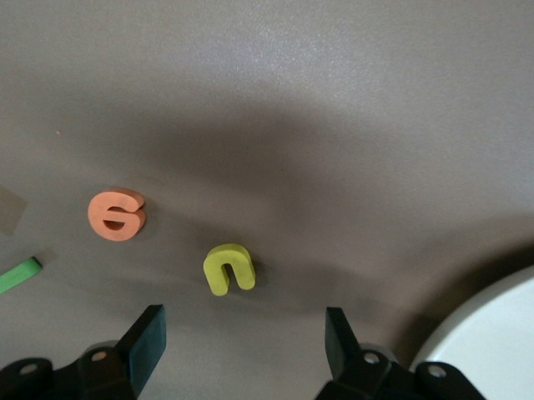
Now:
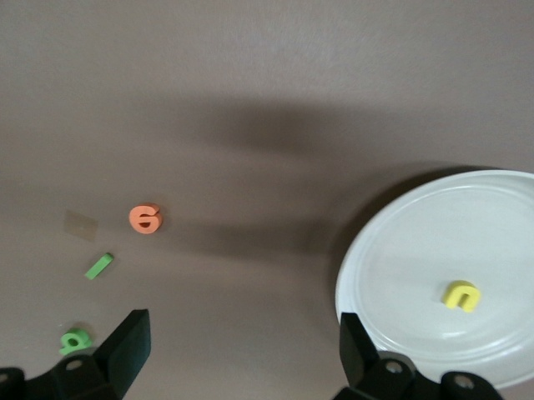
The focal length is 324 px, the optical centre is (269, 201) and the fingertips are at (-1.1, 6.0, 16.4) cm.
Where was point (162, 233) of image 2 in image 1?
[139, 243]
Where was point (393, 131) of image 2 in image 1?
out of view
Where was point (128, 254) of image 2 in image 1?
[70, 267]
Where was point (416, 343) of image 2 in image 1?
out of view
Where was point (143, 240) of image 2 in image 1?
[102, 249]
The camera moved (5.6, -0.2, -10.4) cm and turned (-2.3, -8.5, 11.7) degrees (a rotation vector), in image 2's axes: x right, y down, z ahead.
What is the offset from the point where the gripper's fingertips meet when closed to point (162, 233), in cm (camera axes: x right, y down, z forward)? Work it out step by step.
In image 1: (139, 243)
Lens distortion: small
Corrected for the turn = (139, 243) rotated by (2.3, 8.5, -11.7) degrees = (201, 248)
Parallax in x = 201 - 162 = 39 px
Pixels from centre = 201 - 269 = -68 px
Depth = (focal length * move right - pixels from centre * move ahead) / parallax = (324 * 5.6 - (-68) * (-10.4)) / 39 = (1814.4 - 707.2) / 39 = 1107.2 / 39 = 28.4 cm
Right of the camera = (x - centre x) * depth / focal length = (162 - 269) * 28.4 / 324 = -9.4 cm
Down from the camera = (y - centre y) * depth / focal length = (233 - 201) * 28.4 / 324 = 2.8 cm
Offset = (right, down, depth) - fingertips = (-9.4, 2.8, 28.4) - (-1.1, 6.0, 16.4) = (-8.3, -3.2, 12.0) cm
Would closing now pinch that exact spot? no
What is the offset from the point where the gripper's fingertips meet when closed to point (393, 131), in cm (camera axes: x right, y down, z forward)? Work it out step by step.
In image 1: out of view, so can't triangulate
Depth by eye ~ 23.4 cm
Right of the camera = (x - centre x) * depth / focal length = (393 - 269) * 23.4 / 324 = 9.0 cm
Down from the camera = (y - centre y) * depth / focal length = (131 - 201) * 23.4 / 324 = -5.1 cm
Offset = (right, down, depth) - fingertips = (9.0, -5.1, 23.4) - (-1.1, 6.0, 16.4) = (10.1, -11.1, 7.0) cm
Would closing now pinch that exact spot? no
